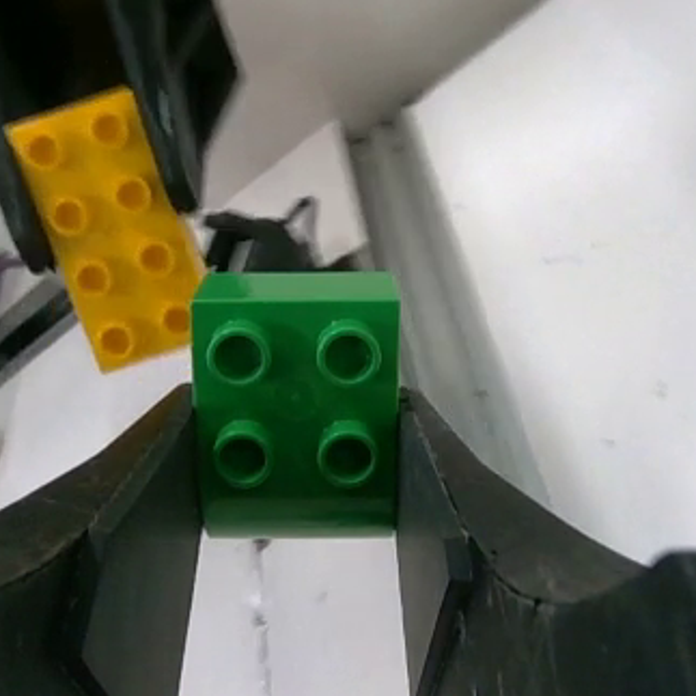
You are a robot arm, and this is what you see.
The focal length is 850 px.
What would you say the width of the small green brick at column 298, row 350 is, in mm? 31 mm
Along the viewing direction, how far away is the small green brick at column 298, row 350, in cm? 13 cm
